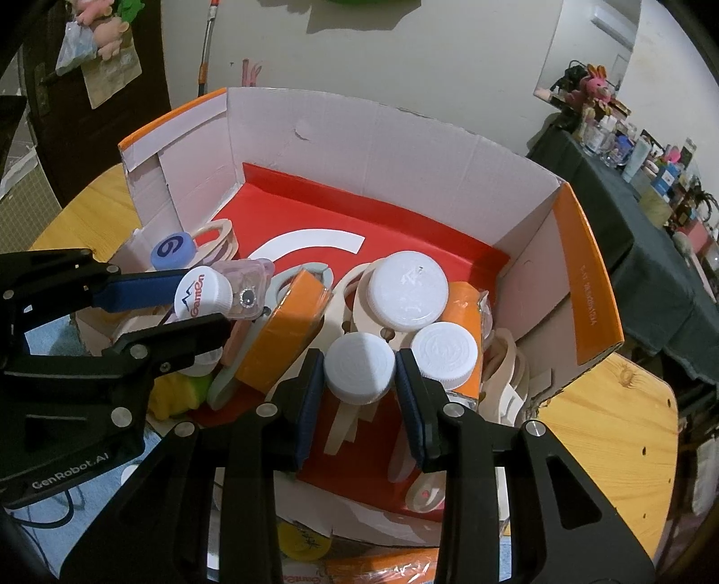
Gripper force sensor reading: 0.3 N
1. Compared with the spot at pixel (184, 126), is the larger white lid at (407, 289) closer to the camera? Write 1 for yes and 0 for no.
1
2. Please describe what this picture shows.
The picture shows black grippers reaching into an open cardboard box of assorted small items on a wooden table, with one gripper holding a round white object, while a cluttered, dark-covered table stands in the background.
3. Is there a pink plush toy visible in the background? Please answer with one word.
Yes
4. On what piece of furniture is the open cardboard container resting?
The open cardboard container is resting on a wooden table.
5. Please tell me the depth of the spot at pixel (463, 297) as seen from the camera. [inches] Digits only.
5.9
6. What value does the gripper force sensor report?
The gripper force sensor reports a value of 0.3 N.
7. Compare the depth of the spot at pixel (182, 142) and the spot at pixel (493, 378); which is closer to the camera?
spot at pixel (493, 378)
